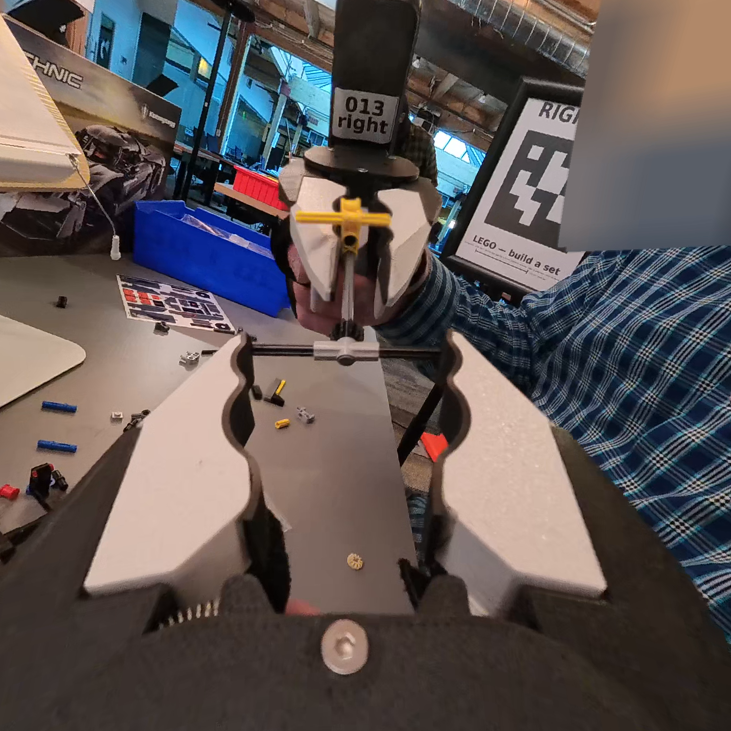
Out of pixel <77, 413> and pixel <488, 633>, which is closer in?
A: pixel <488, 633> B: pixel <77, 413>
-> A
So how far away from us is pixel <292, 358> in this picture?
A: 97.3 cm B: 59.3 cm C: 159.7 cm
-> B
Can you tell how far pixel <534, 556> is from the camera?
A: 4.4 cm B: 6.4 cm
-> B
